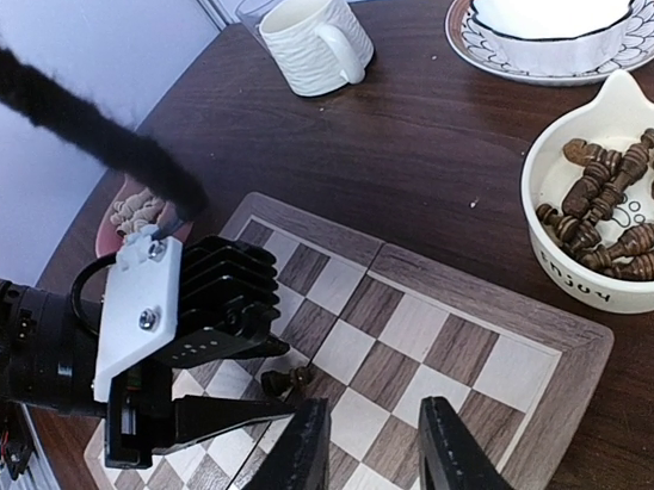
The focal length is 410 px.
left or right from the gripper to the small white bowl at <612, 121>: right
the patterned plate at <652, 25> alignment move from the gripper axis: right 23.7 cm and up 11.8 cm
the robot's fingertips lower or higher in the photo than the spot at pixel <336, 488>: higher
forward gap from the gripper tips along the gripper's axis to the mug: 33.3 cm
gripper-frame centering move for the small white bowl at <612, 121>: right 15.5 cm and up 4.4 cm
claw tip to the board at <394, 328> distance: 12.3 cm
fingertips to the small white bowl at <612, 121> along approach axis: 16.4 cm
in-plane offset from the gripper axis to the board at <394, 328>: right 1.2 cm and down 6.3 cm
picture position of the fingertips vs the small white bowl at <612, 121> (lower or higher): lower
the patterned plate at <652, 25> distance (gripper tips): 35.5 cm
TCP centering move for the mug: left 4.8 cm and up 7.3 cm
